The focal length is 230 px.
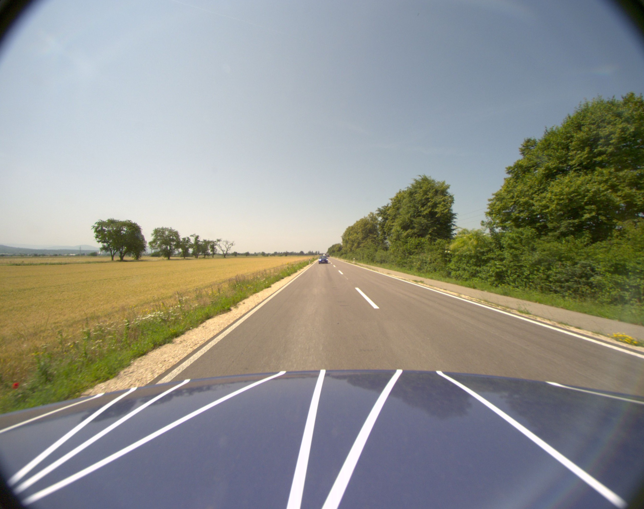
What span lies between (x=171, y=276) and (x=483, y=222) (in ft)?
89.2

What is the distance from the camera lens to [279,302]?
826 centimetres

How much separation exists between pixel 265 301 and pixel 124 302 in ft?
27.6

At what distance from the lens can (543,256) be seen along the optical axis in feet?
30.5

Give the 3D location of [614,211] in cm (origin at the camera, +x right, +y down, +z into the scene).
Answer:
(1417, -221, 1102)

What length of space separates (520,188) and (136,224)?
332 ft

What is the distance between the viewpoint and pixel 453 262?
1641cm

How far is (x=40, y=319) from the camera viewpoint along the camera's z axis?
9.01 m

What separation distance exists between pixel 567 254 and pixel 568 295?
157 centimetres

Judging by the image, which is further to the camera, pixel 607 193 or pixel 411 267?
pixel 411 267

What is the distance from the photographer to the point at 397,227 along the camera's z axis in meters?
31.2

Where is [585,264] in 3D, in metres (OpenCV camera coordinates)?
(9.59, 0.27, 8.27)

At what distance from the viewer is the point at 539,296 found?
31.4ft

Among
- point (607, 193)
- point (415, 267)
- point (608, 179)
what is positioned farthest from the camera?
point (415, 267)

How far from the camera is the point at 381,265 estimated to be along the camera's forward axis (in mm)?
34092

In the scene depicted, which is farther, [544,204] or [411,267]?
[411,267]

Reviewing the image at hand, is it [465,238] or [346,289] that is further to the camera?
[465,238]

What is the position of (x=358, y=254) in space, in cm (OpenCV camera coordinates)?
(992, -62, 6293)

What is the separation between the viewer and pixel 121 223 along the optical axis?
75.6 m

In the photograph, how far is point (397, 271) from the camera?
84.3 feet

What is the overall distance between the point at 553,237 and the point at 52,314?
74.2 feet

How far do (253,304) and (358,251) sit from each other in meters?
54.5

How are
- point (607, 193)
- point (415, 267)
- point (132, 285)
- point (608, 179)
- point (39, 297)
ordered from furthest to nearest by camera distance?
point (415, 267)
point (132, 285)
point (39, 297)
point (607, 193)
point (608, 179)
